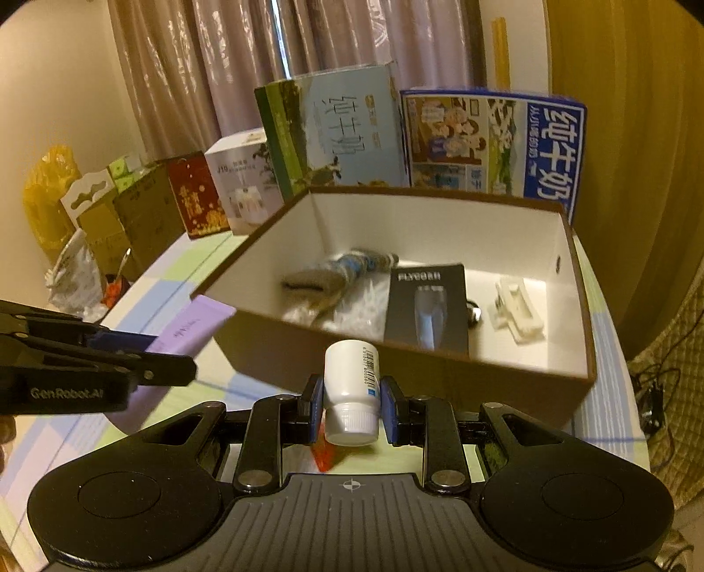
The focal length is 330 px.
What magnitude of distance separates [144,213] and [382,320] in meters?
1.191

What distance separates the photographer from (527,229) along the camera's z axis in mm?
352

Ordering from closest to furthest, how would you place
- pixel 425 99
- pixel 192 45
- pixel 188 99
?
pixel 425 99, pixel 192 45, pixel 188 99

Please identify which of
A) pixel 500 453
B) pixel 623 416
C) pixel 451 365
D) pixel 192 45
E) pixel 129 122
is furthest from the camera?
pixel 129 122

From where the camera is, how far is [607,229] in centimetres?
51.5

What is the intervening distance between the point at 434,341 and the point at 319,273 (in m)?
0.161

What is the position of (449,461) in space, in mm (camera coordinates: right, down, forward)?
(21, 34, 63)

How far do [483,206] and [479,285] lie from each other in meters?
0.105

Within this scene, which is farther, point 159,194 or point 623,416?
point 159,194

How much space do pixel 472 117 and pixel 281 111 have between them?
28.0 cm

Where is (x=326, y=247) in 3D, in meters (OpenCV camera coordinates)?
(-0.041, -0.089, 0.507)

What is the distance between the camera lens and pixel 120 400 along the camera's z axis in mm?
112

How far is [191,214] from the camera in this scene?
599mm

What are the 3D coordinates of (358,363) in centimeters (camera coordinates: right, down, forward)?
(0.2, 2.5, 13.7)

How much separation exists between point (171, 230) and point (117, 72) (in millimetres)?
1174

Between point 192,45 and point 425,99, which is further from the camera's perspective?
point 192,45

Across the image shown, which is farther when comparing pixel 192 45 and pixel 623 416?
pixel 192 45

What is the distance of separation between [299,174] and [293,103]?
0.122m

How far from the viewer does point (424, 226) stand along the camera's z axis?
0.412 metres

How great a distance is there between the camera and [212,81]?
3.885 feet

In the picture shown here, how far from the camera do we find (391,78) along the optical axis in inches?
14.50

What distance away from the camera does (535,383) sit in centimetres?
17.9

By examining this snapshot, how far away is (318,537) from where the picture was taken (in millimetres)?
42
